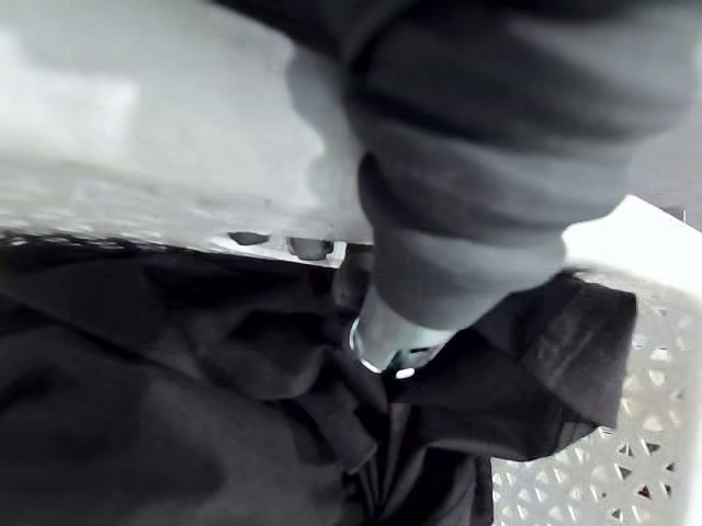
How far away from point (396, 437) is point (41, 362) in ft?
0.453

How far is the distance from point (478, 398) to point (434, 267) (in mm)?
89

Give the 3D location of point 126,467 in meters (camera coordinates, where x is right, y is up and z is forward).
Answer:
(-0.081, -0.067, 0.115)

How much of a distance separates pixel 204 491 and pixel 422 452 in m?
0.085

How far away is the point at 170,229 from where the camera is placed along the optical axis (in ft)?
0.323

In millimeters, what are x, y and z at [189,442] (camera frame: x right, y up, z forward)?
(-62, -61, 120)

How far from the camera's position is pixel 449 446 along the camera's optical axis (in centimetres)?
13.8

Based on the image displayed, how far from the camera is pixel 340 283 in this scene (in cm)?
10.6

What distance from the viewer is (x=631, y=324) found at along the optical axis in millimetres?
107

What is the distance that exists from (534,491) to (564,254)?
6.44 inches

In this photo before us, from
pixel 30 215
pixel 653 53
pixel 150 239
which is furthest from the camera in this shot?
pixel 150 239

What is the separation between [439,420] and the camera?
137mm

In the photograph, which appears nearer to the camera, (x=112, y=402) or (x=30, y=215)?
(x=30, y=215)

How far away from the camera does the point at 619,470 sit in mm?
137

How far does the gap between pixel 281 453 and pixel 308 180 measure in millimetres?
115

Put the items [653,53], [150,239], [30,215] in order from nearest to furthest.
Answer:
[653,53] < [30,215] < [150,239]

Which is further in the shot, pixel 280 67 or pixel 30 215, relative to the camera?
pixel 30 215

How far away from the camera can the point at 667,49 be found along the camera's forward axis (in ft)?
0.119

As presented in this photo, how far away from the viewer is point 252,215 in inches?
3.01

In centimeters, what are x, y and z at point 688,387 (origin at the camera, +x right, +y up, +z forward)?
(11.4, -3.9, 11.2)

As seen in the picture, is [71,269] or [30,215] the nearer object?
[30,215]

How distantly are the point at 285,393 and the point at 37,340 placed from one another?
0.304 feet

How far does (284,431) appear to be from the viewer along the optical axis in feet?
0.443
